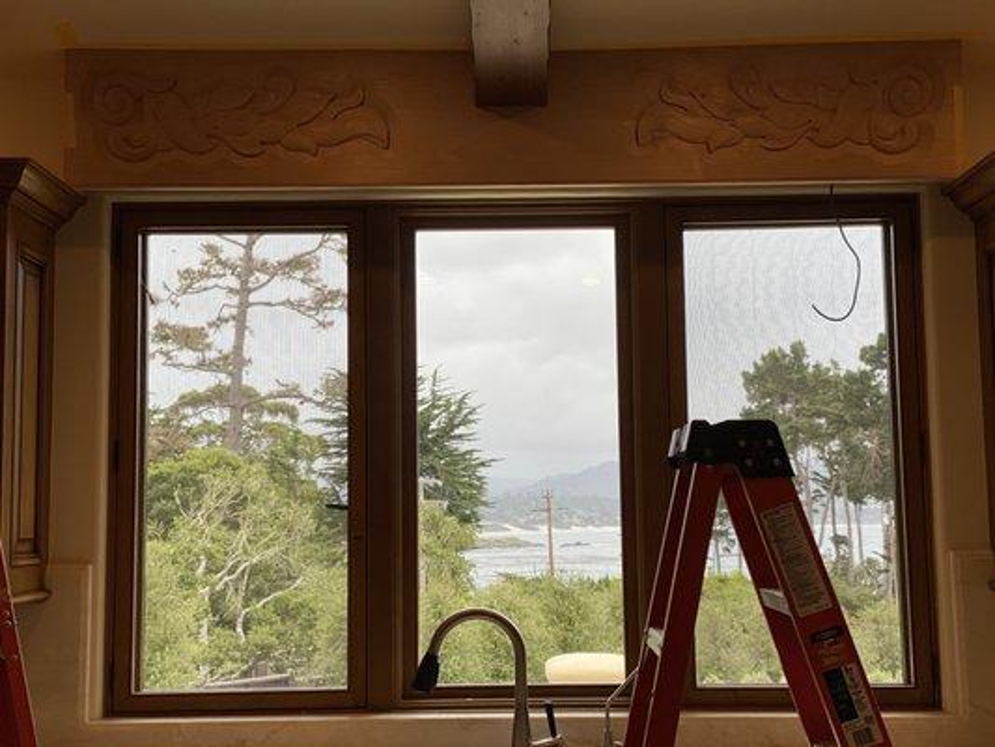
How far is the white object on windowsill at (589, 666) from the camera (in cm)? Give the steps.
Edges: (544, 668), (625, 668)
Actual span ≈ 21.0 cm
Span in the image = 625 - 544 = 81 px
Focal length ≈ 1050 px
Depth = focal length · actual span / span in the image = 1050 · 21.0 / 81 = 272.2 cm
